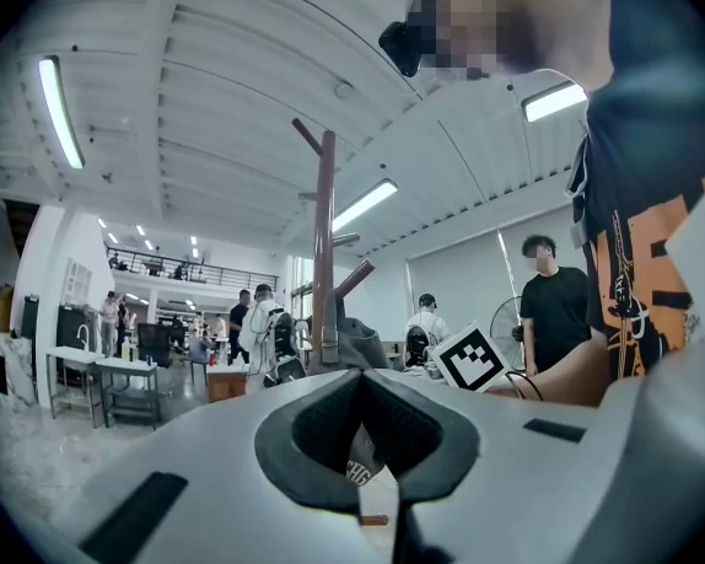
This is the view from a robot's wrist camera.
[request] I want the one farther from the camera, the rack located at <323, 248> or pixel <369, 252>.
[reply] Pixel <369, 252> is further away.
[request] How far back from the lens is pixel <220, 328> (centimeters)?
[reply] I'd estimate 555.2 cm.
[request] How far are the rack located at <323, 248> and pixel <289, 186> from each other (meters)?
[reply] About 2.143 m, straight-line.
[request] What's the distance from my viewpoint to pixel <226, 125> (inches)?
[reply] It's roughly 45.0 in from the lens.
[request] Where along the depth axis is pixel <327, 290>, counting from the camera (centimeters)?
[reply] 27.5 cm or so.
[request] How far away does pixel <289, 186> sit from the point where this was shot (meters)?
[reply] Somewhere near 2.004 m.
